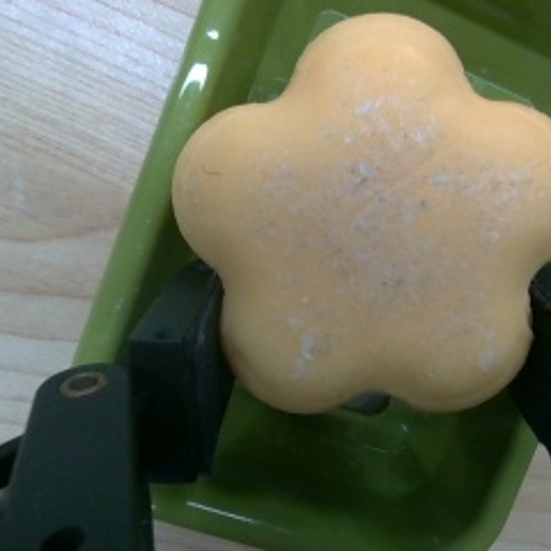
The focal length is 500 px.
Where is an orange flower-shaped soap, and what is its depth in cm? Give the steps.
Position in the image: (379, 207)
Edge pixels: (225, 353), (541, 113)
Apparent span = sqrt((541 - 225)**2 + (353 - 113)**2) = 397 px
True span ~ 6.2 cm
Distance = focal length * true span / apparent span = 500 * 6.2 / 397 = 7.8 cm
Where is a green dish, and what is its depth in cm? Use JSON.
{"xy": [308, 476], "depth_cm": 12.2}
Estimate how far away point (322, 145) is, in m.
0.071
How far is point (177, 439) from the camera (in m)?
0.072
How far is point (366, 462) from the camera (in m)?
0.129
